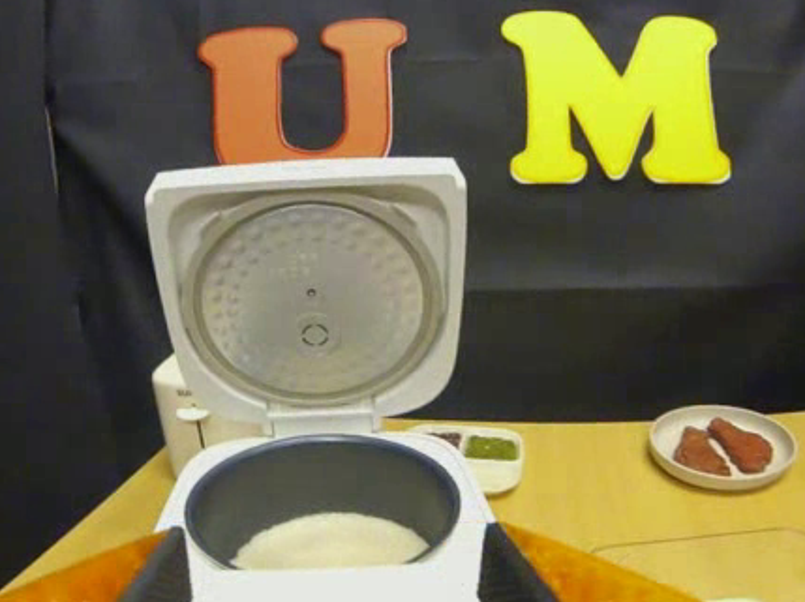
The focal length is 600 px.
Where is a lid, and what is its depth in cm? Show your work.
Position in the image: (310, 246)
Opposite edges: (163, 300), (461, 291)
Size in pixels = sqrt((461 - 163)^2 + (300 - 291)^2) = 298 px
Actual size: about 22.1 cm
Distance = focal length * actual size / size in pixels = 600 * 22.1 / 298 = 44.5 cm
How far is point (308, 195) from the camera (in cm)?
40.5
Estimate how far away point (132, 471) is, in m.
0.989
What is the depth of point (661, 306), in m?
0.808
